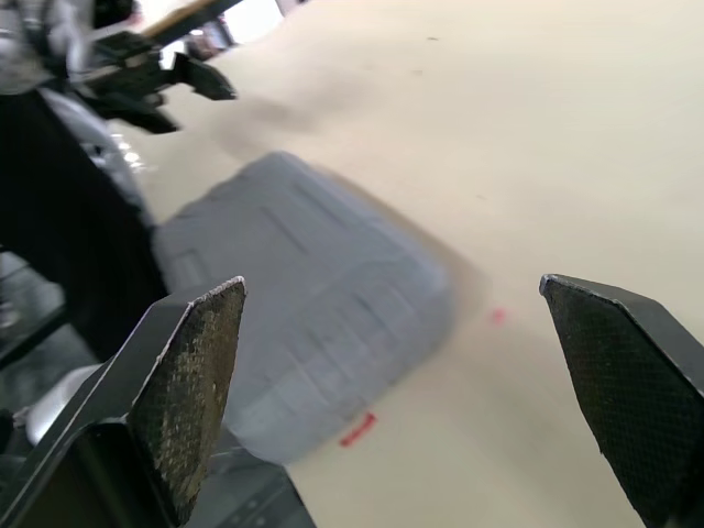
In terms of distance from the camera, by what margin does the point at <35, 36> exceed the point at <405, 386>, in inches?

5.7 inches

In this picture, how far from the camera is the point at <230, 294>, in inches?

3.6 inches

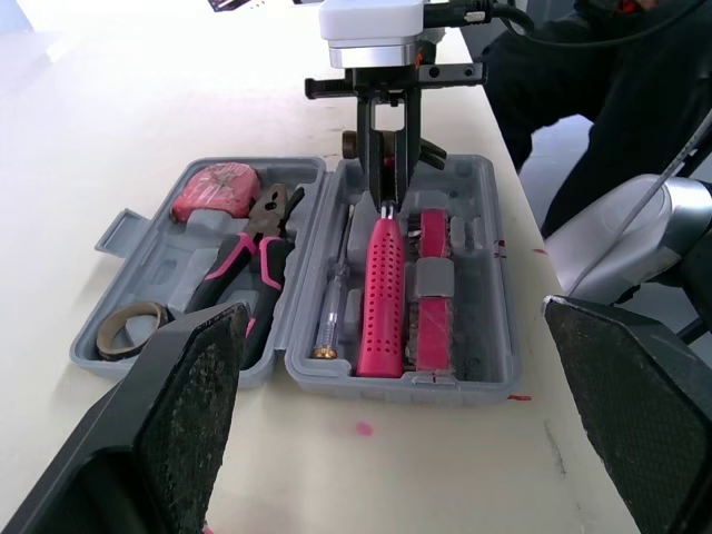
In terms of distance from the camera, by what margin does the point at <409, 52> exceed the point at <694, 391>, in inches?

5.1 inches

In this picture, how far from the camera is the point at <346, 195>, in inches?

12.5 inches

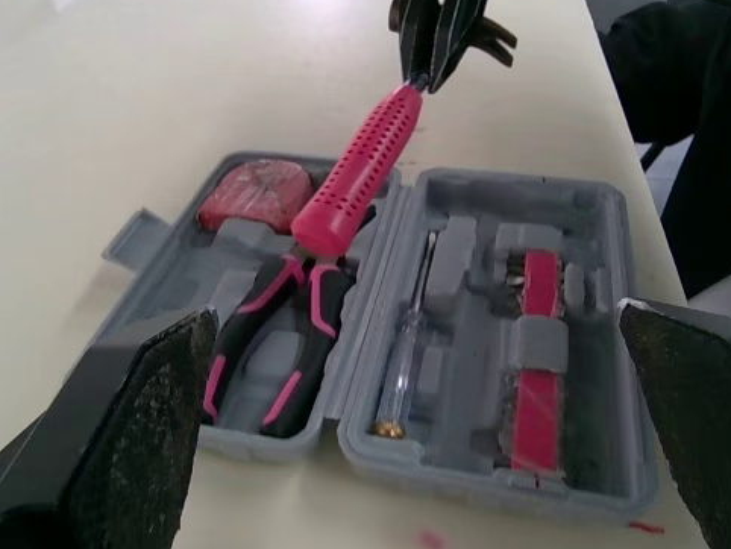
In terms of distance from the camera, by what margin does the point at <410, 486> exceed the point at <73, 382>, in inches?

6.1 inches

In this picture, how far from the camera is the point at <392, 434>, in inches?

9.3 inches

